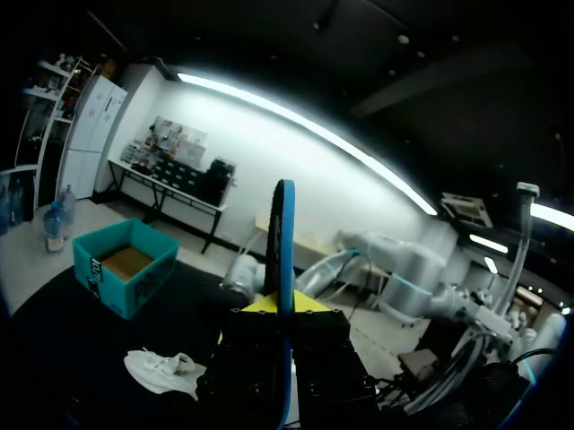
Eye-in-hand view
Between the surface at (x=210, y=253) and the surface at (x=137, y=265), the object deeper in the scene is the surface at (x=210, y=253).
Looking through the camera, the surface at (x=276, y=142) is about 3.02 m away.
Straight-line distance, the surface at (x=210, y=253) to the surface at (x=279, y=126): 2.40 m.
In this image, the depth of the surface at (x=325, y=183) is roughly 3.29 m.
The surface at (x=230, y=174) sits 2.59 m from the camera.
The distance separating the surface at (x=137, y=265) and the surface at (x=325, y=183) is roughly 3.10 m.
